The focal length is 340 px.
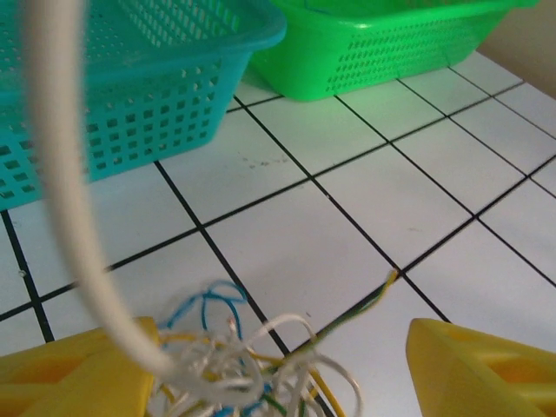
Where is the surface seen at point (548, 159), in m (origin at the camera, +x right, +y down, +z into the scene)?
(0.287, -0.054, 0.358)

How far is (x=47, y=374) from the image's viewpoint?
0.07 m

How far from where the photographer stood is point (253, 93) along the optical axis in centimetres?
33.4

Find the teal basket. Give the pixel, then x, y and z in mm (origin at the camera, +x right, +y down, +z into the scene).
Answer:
(130, 103), at (-81, -59, 189)

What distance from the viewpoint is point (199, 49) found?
17.1cm

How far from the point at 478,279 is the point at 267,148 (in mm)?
189

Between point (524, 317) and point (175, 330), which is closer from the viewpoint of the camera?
point (175, 330)

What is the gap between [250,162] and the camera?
0.28 meters

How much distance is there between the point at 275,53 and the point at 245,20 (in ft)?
0.27

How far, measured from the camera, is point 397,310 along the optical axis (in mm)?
220

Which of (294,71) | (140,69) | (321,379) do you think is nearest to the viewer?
(140,69)

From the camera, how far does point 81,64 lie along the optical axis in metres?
0.14

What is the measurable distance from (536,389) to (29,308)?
0.22m

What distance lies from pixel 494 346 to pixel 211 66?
187 mm

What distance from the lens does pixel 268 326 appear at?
0.652 feet

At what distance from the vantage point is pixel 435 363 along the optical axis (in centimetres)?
7.9

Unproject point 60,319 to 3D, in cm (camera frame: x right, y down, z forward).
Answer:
(-11.5, 5.8, 18.1)

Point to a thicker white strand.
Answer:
(61,200)

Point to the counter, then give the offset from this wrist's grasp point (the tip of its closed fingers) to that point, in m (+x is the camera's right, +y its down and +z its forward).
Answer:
[347,217], offset (0.053, -0.029, 0.166)

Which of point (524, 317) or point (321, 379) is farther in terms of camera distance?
point (524, 317)

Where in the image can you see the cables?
(234,373)
